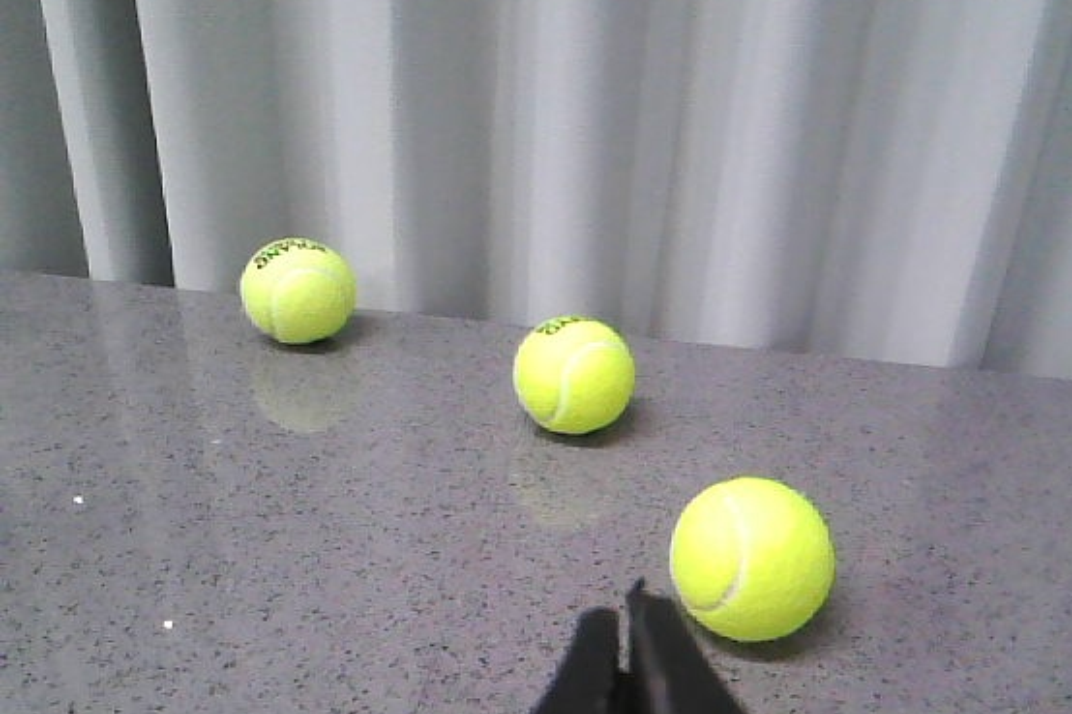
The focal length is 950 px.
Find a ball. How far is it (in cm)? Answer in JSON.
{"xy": [749, 542], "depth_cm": 37.0}
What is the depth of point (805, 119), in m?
0.614
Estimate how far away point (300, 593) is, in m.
0.405
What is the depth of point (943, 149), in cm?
62.5
